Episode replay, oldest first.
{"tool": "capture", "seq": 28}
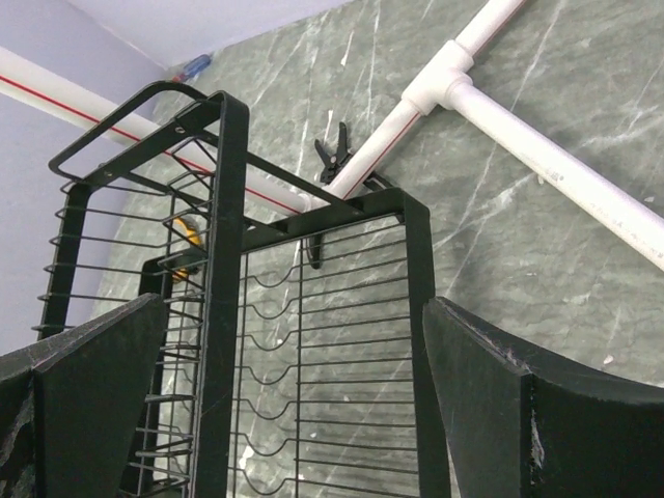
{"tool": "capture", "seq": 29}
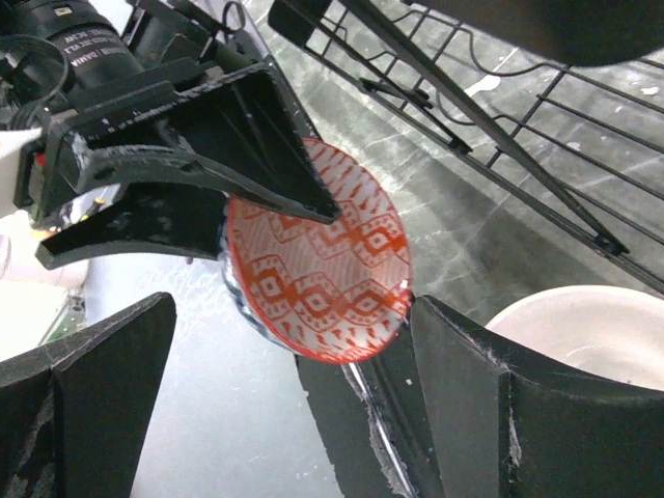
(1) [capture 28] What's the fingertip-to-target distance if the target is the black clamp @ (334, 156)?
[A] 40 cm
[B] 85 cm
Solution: A
